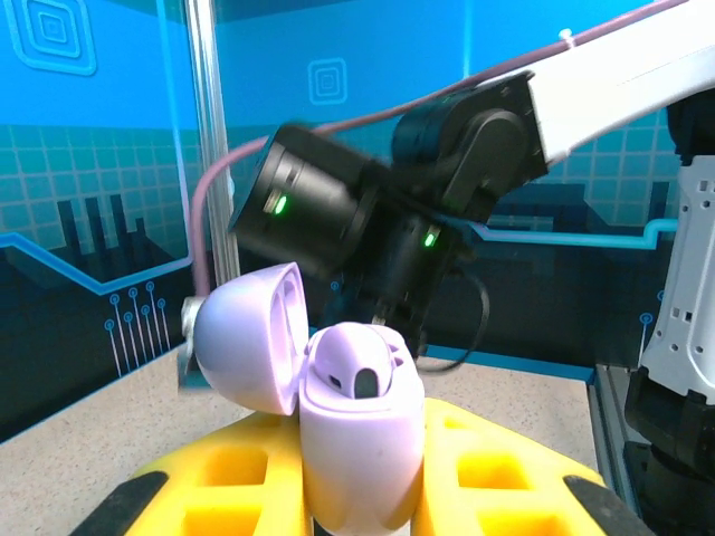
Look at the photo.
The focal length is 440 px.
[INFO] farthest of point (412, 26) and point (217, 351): point (412, 26)
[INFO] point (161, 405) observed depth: 63.4 cm
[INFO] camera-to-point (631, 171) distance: 62.7 cm
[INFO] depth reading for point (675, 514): 39.2 cm
